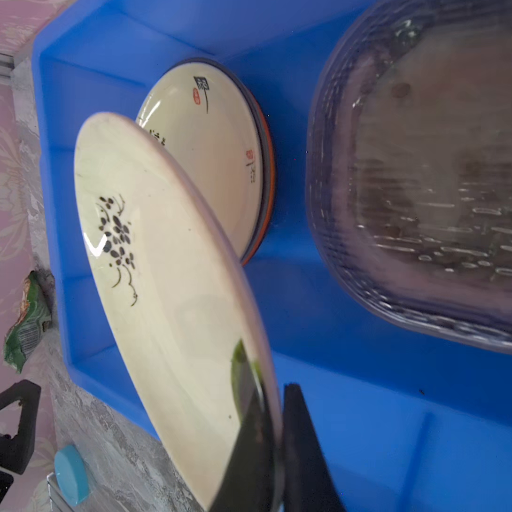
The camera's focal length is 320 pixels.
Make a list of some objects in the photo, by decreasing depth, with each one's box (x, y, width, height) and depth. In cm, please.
1. blue round lid: [54, 445, 35, 61], 49.9 cm
2. green snack packet: [3, 271, 49, 102], 47.4 cm
3. white round plate: [137, 61, 133, 200], 23.1 cm
4. white round plate: [74, 113, 208, 396], 15.4 cm

